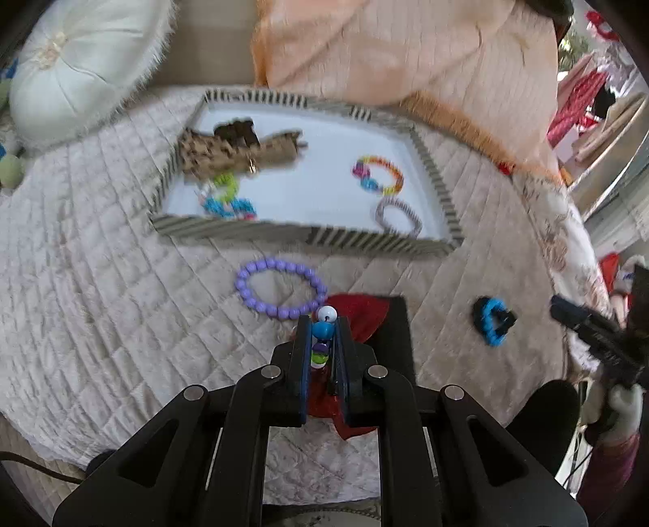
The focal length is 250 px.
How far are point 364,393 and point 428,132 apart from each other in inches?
20.76

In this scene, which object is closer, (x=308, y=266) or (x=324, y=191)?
(x=308, y=266)

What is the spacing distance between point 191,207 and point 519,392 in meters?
0.470

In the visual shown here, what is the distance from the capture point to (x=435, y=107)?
38.6cm

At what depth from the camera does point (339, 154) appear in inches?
12.28

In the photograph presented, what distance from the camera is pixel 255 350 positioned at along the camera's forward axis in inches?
7.33

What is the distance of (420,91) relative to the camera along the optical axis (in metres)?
0.362

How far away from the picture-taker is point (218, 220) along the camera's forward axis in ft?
0.621

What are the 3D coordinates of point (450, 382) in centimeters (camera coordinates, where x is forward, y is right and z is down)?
(21.4, 13.4, 12.0)

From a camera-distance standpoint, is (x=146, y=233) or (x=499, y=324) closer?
(x=146, y=233)

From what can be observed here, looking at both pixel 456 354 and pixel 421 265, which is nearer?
pixel 456 354

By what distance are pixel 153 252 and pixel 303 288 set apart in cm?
14.7

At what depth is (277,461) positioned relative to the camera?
0.154 metres

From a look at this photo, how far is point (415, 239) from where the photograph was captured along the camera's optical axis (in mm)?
241

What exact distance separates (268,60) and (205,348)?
0.448 metres

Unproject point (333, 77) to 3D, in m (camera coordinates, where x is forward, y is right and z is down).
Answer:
(0.353, 0.021, -0.335)

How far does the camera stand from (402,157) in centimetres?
35.4

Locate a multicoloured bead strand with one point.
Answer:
(322, 336)

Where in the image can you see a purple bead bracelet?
[280,290]
